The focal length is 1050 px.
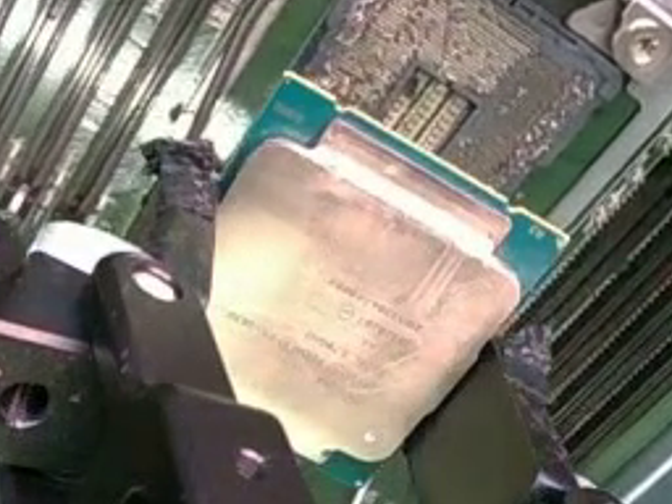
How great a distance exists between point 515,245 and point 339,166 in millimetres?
28

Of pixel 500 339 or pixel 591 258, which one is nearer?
pixel 500 339

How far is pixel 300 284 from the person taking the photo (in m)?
0.14

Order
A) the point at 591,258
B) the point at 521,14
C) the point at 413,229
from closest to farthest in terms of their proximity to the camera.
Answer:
1. the point at 413,229
2. the point at 521,14
3. the point at 591,258

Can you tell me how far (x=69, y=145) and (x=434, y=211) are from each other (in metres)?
0.09

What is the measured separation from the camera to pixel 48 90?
0.20 meters

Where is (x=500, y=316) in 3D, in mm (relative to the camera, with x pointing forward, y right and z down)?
(146, 22, 9)

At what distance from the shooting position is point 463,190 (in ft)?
0.47

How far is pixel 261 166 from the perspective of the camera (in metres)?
0.14

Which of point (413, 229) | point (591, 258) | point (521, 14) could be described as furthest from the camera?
point (591, 258)

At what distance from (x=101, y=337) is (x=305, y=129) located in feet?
0.16

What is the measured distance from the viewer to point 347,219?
13.9 centimetres

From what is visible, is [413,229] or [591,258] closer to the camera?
[413,229]

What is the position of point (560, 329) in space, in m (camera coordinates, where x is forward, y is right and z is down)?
(0.224, 0.047, 0.017)

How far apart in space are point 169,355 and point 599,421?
0.516 ft

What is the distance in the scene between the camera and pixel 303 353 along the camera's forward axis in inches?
5.82

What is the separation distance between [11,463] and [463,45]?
0.12 m

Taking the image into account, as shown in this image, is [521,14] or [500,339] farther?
[521,14]

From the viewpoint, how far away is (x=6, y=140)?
0.653 ft

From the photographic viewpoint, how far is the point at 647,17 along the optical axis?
19.0 centimetres

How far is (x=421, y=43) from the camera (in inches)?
7.62

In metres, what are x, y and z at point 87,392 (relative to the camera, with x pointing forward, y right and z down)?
(0.103, -0.025, 0.014)
